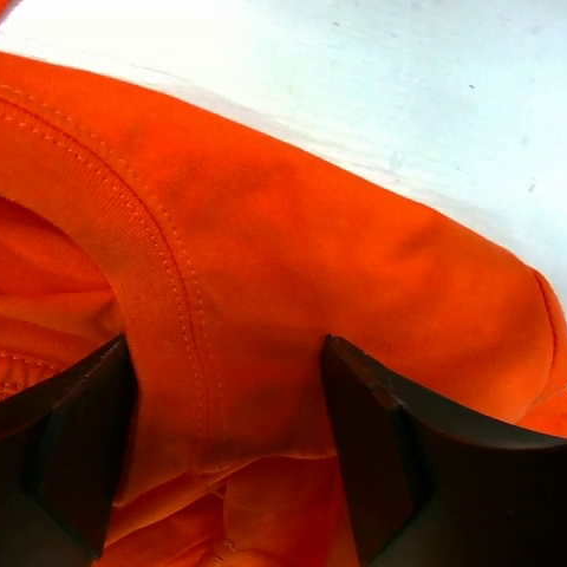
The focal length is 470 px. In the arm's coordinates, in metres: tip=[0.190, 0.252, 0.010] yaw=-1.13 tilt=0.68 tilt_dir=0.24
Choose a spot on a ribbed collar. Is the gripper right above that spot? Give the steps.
Ribbed collar: at (149, 248)
Where the gripper would land: (228, 346)
Offset right in the picture ≈ -0.023 m
Offset up in the picture ≈ 0.035 m
Picture right, in the arm's axes = (cos(yaw), sin(yaw)) = (cos(-1.13), sin(-1.13)) = (0.427, -0.904)
Picture up, in the arm's axes = (-sin(yaw), cos(yaw)) = (0.904, 0.427)
Move = offset right × picture right + offset up × picture up = -0.023 × (0.427, -0.904) + 0.035 × (0.904, 0.427) = (0.022, 0.036) m
Target = tip + move = (0.190, 0.252) + (0.022, 0.036) = (0.212, 0.288) m
Distance to move = √(0.022² + 0.036²) = 0.042 m
Lined up (within 0.02 m)? 0.042 ≥ 0.02, so no
